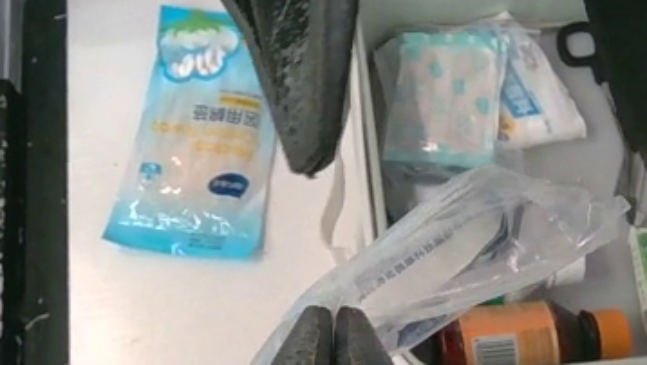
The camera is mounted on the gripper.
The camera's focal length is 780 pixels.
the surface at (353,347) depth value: 11.6 cm
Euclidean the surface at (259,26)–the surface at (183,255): 34.6 cm
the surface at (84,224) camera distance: 48.9 cm
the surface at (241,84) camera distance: 51.0 cm
